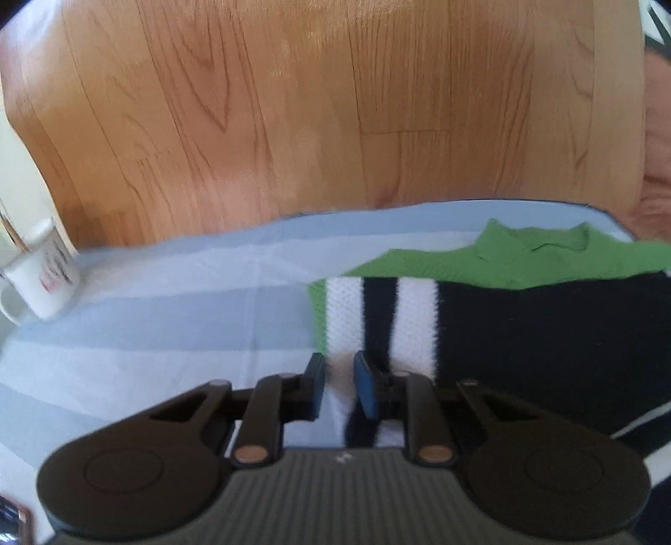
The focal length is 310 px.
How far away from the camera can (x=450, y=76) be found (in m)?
0.241

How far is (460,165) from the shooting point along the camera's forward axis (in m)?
0.305

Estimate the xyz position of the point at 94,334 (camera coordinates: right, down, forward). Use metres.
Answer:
(-0.230, 0.043, 0.224)

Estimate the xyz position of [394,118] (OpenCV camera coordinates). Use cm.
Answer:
(5.2, -16.7, 27.6)

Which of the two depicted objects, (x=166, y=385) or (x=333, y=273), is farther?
(x=333, y=273)

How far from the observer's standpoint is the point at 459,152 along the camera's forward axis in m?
0.296

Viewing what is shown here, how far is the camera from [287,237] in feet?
0.976

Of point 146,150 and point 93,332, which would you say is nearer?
point 93,332

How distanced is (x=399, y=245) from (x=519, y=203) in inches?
6.50

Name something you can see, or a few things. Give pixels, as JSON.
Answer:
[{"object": "striped shirt", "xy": [524, 327]}]

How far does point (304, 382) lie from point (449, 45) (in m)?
0.307

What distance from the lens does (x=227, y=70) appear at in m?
0.235

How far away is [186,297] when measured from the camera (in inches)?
9.75

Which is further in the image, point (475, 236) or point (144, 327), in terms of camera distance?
point (475, 236)

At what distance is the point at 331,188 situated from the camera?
32.9 centimetres

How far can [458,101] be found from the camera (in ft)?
0.846

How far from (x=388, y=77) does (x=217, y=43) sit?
0.168 metres

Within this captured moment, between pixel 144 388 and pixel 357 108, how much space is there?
0.303 meters
